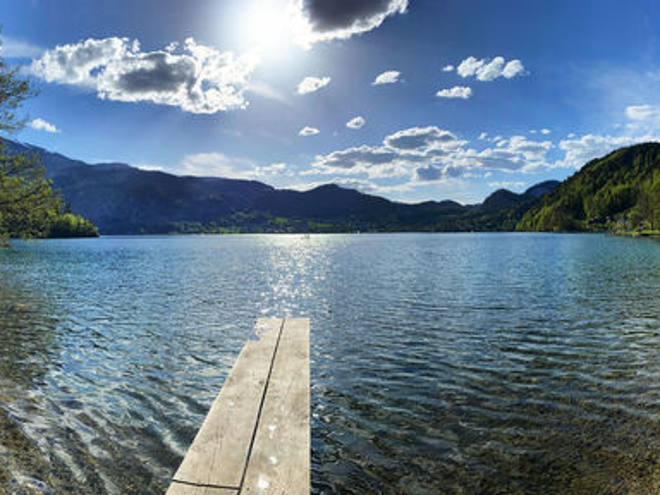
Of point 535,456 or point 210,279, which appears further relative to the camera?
point 210,279

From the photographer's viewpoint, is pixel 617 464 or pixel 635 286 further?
pixel 635 286

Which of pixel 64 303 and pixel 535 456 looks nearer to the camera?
pixel 535 456

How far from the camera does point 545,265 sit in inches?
1823

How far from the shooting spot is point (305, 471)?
679 centimetres

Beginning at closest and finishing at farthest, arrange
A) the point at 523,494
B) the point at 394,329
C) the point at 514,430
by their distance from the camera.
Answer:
the point at 523,494 → the point at 514,430 → the point at 394,329

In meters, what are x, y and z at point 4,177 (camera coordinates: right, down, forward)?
(-22.36, -4.82, 32.91)

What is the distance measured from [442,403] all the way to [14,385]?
37.1 ft

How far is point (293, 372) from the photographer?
11.5 meters

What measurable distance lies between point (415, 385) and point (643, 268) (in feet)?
123

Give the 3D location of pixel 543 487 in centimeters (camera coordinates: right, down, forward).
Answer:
(355, 396, 706)

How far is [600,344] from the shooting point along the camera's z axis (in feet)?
50.4

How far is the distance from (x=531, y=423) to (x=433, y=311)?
43.7ft

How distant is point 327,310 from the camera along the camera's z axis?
25.0 metres

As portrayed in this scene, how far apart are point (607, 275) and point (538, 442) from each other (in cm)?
3286

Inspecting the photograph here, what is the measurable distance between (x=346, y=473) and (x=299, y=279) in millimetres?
35405

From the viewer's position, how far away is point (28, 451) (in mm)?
8702

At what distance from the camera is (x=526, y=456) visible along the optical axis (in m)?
8.05

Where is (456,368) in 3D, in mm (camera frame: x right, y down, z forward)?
(3929, 3732, 13392)

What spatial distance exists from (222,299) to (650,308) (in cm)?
2470

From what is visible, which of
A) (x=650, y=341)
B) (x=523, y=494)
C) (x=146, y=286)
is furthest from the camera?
(x=146, y=286)

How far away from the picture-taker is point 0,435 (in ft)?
30.6

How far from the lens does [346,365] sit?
14333 mm
